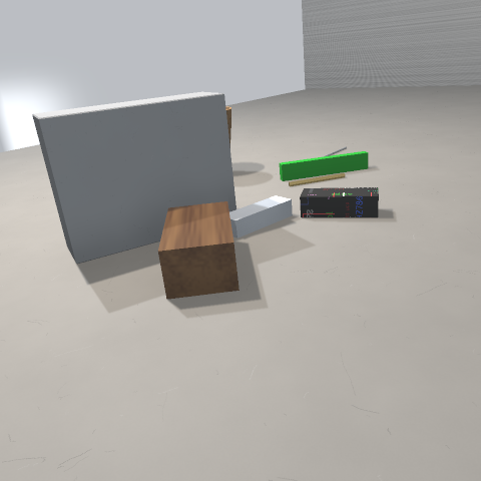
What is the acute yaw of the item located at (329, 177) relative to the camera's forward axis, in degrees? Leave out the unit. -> 78
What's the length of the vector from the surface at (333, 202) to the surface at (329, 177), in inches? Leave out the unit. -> 5.1
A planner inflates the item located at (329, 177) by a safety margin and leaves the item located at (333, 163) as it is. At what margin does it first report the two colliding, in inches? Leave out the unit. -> 0.7
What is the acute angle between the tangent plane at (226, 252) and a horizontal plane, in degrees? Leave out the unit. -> 90
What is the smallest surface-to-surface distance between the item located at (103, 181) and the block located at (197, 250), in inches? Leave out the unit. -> 0.8
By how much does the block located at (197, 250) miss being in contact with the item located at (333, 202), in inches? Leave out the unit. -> 3.0
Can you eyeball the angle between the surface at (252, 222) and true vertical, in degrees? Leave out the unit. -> 0
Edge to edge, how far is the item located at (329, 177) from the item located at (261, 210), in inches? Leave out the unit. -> 3.3
